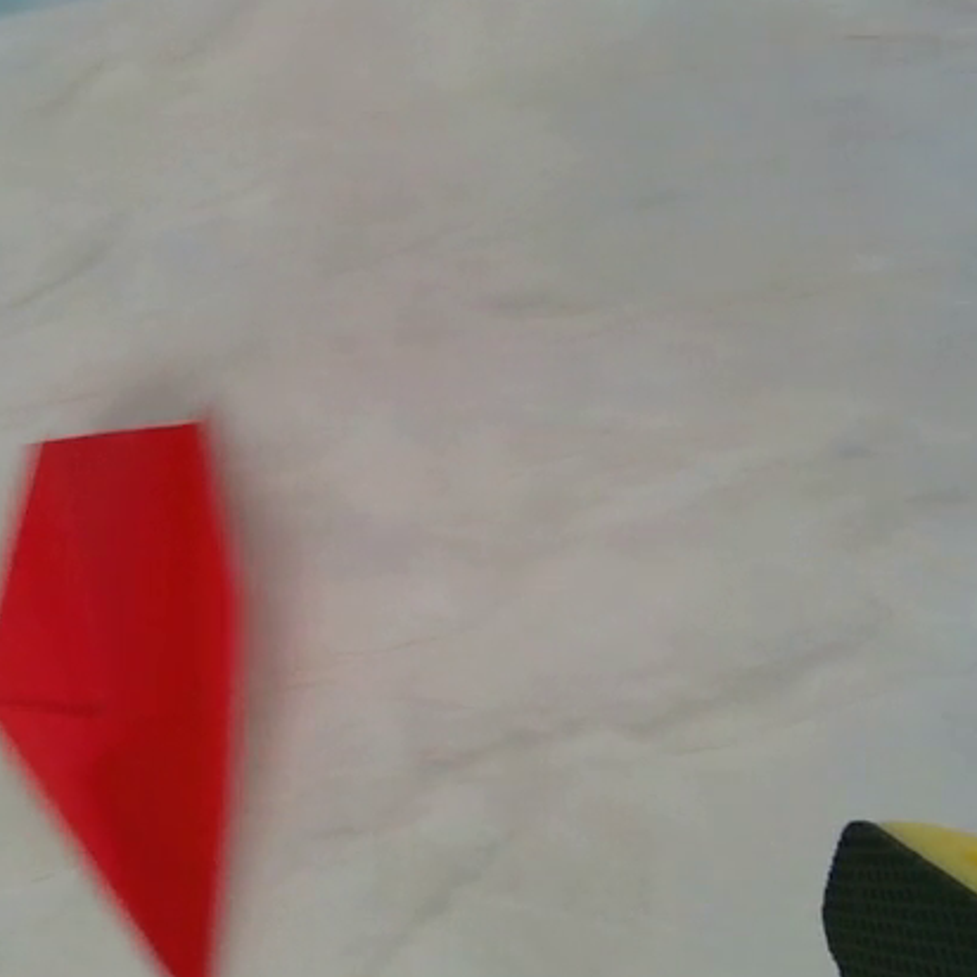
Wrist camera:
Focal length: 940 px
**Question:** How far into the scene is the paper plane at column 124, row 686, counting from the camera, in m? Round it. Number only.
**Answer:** 0.30

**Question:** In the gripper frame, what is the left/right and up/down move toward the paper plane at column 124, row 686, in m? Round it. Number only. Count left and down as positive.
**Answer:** (0.08, 0.11)

